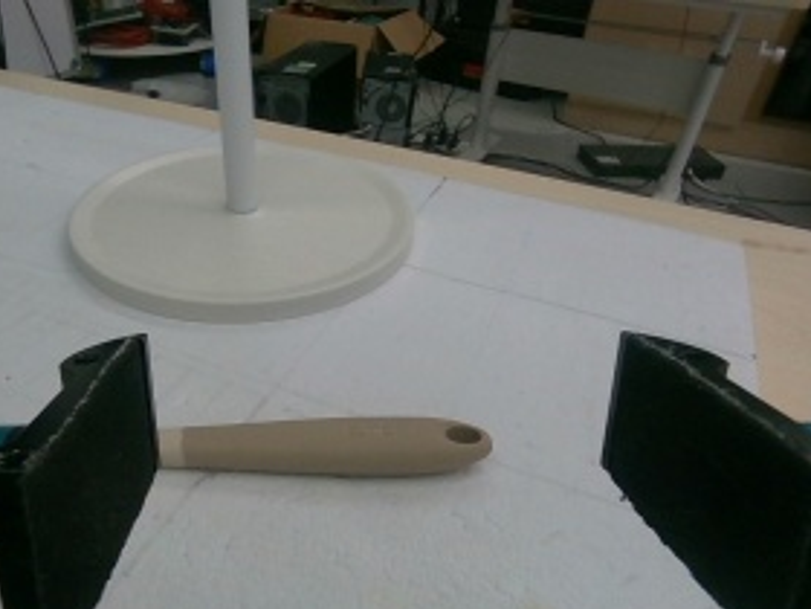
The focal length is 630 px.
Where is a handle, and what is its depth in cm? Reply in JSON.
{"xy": [331, 445], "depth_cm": 23.3}
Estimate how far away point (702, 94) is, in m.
1.654
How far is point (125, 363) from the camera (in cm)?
9.3
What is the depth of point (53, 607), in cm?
6.9
